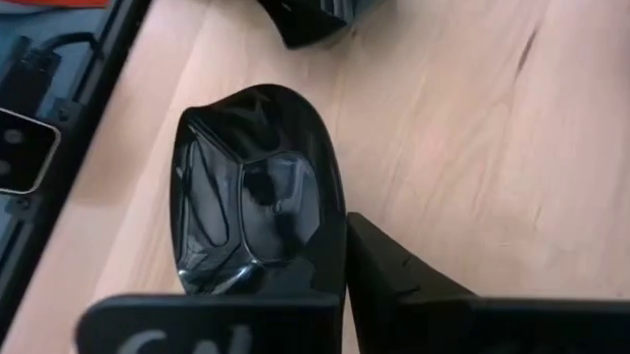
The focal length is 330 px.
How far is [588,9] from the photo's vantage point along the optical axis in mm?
164

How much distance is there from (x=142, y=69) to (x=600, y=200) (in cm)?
26.5

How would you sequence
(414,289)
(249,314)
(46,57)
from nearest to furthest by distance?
(249,314), (414,289), (46,57)

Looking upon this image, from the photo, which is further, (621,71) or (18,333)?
(18,333)

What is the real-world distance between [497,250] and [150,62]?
23.1 cm

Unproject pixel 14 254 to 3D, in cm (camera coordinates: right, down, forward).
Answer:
(-18.8, 4.9, 20.4)

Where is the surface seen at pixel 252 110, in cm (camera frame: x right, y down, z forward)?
(-2.7, -2.9, 14.5)

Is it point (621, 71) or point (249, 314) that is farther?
point (621, 71)

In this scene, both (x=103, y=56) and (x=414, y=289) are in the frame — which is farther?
(x=103, y=56)

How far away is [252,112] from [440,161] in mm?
95

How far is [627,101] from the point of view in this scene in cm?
15.3

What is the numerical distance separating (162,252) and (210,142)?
0.273ft

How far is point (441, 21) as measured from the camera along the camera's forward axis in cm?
18.0

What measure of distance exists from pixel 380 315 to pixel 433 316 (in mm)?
25

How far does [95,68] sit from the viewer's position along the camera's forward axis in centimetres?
21.8

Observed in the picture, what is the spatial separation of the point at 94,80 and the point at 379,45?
0.604 ft

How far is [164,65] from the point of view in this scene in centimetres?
21.3

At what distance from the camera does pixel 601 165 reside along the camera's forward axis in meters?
0.15

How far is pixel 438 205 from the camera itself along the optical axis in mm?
162

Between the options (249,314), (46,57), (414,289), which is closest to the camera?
(249,314)

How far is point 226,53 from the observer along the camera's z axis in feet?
0.67

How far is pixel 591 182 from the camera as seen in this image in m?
0.15

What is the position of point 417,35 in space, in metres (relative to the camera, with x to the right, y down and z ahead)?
(0.056, -0.077, 0.181)
